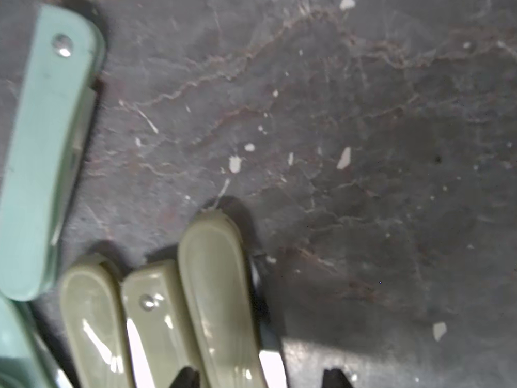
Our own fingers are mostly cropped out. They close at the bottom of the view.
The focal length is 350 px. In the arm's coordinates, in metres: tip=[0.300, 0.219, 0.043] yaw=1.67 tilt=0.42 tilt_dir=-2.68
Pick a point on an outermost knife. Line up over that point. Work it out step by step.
Outermost knife: at (222, 304)
Going straight down, the gripper lands at: (279, 334)
Gap right in the picture ~ -0.018 m
Gap up in the picture ~ 0.012 m
Picture right, in the arm's axes = (cos(yaw), sin(yaw)) = (cos(1.67), sin(1.67)) = (-0.099, 0.995)
Picture up, in the arm's axes = (-sin(yaw), cos(yaw)) = (-0.995, -0.099)
Move = gap right * picture right + gap up * picture up = -0.018 * (-0.099, 0.995) + 0.012 * (-0.995, -0.099) = (-0.010, -0.019) m
Goal = tip + move = (0.300, 0.219) + (-0.010, -0.019) = (0.290, 0.200) m
Distance to move = sqrt((-0.010)**2 + (-0.019)**2) = 0.021 m
Lined up already (within 0.02 m)? 0.021 >= 0.02, so no
